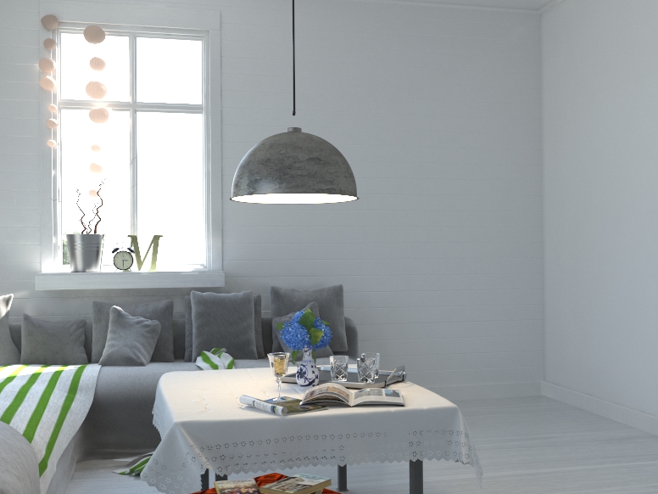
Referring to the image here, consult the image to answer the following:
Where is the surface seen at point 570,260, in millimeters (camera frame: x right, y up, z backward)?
(2157, -118, -6695)

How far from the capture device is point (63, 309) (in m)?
6.27

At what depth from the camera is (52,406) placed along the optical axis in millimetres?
4447

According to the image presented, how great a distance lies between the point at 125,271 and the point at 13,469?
319 centimetres

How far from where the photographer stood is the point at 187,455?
270cm

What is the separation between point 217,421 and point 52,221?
405 cm

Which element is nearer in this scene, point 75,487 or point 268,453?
point 268,453

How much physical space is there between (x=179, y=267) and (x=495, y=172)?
306 cm

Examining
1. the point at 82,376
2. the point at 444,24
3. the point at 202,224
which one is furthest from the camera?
the point at 444,24

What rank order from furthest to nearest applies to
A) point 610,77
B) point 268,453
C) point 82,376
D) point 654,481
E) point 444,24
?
point 444,24 > point 610,77 > point 82,376 > point 654,481 > point 268,453

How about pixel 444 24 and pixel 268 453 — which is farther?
pixel 444 24

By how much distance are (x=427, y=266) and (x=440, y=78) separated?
69.3 inches

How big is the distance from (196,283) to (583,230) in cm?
334

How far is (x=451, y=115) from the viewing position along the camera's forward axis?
703 centimetres

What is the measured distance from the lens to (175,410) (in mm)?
3001

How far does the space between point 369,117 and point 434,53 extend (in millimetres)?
890

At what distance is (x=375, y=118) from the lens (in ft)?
22.6

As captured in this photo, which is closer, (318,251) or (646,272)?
(646,272)

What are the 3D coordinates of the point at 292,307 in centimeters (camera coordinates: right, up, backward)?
(-30, -50, -618)

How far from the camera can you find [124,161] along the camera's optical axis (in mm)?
6469

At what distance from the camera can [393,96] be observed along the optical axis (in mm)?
6916

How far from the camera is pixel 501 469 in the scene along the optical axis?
15.2 ft

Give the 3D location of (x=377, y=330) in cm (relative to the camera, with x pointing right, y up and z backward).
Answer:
(44, -76, -684)
